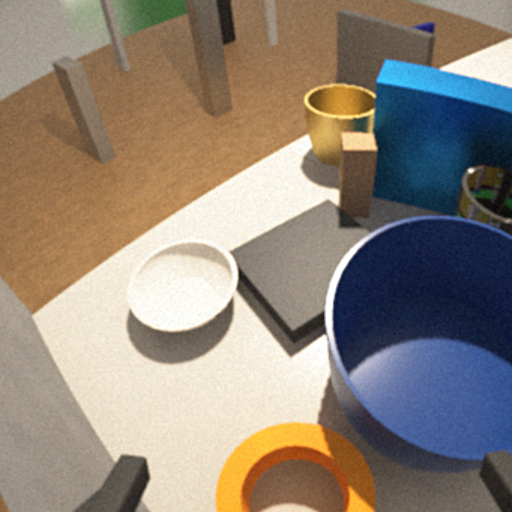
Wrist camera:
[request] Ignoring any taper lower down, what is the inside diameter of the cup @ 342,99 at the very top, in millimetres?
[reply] 92 mm
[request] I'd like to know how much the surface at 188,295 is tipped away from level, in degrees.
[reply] 0 deg
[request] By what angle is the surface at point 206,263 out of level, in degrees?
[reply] 39 deg
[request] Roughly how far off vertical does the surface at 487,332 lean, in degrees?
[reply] 89 deg
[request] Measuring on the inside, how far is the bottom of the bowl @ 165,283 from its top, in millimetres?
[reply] 27 mm
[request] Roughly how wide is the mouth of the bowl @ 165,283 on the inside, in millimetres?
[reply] 105 mm
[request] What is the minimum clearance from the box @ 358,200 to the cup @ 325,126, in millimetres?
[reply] 57 mm
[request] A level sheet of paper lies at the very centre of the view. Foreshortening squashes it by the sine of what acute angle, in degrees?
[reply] 48 deg
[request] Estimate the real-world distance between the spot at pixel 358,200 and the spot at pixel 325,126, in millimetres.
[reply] 111 mm
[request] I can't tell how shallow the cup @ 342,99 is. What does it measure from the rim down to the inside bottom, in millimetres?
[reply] 82 mm
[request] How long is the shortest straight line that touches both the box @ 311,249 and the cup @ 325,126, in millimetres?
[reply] 86 mm
